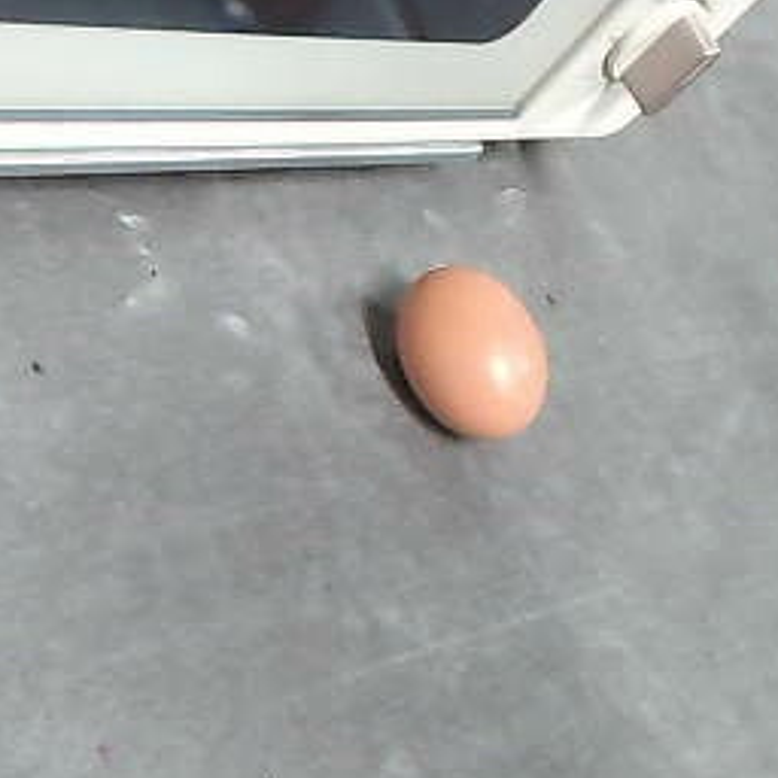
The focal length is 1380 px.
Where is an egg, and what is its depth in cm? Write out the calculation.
Location: (472, 360)
Edges: (422, 278), (521, 427)
Apparent span = √((521 - 422)² + (427 - 278)²) = 179 px
Physical span ≈ 5.9 cm
Depth = focal length · physical span / apparent span = 1380 · 5.9 / 179 = 45.5 cm
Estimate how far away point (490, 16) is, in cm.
43.0
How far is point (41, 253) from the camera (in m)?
0.41
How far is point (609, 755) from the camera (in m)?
0.43
